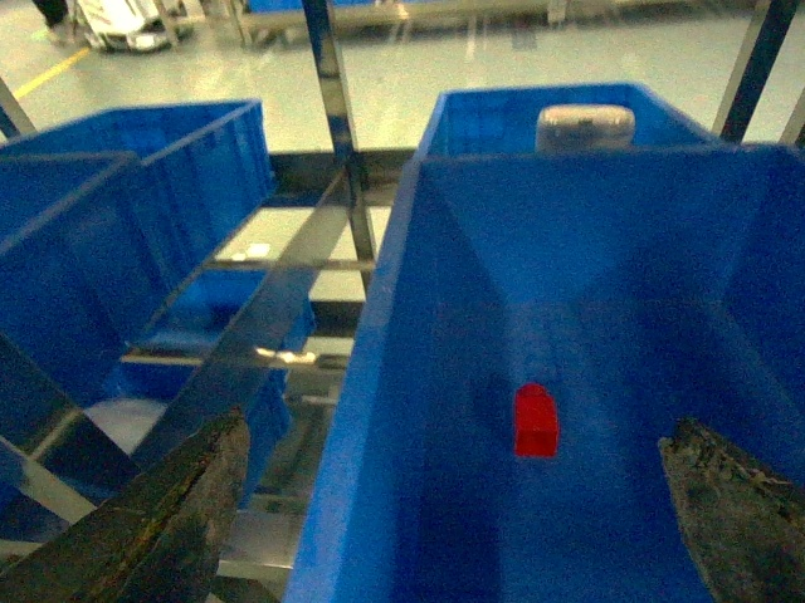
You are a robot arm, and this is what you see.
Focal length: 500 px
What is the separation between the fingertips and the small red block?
roughly 31.4 cm
